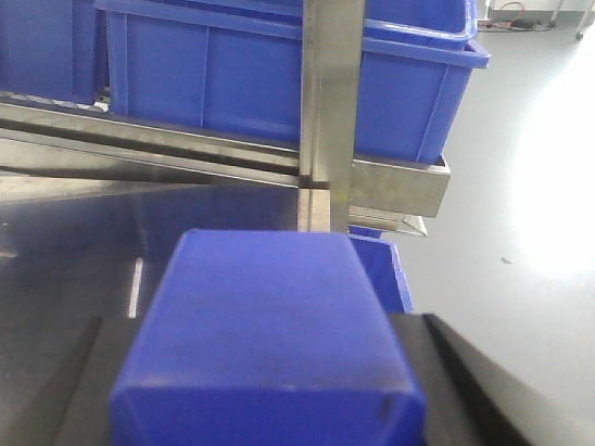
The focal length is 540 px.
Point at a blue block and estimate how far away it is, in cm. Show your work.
Location: (266, 374)
Opposite edges: (128, 357), (404, 357)
Size in pixels = 404 - 128 = 276 px
Real size ~ 3.8 cm
Distance = focal length * real size / size in pixels = 540 * 3.8 / 276 = 7.4 cm
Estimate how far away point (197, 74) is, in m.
0.697
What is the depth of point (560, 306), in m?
1.638
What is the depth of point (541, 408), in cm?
7.7
